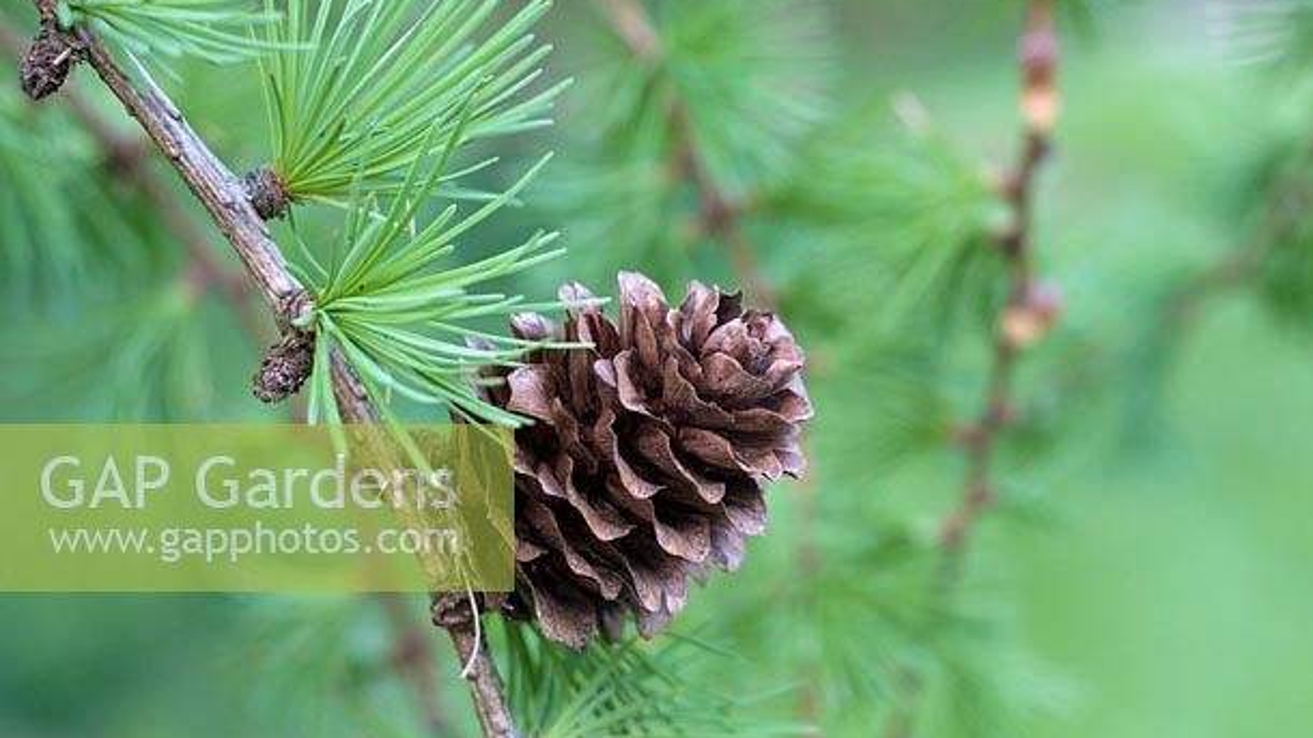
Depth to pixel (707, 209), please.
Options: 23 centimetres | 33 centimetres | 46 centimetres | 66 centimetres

23 centimetres

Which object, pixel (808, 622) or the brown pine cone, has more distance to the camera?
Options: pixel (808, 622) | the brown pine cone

pixel (808, 622)

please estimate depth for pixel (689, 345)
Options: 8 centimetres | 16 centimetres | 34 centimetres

16 centimetres

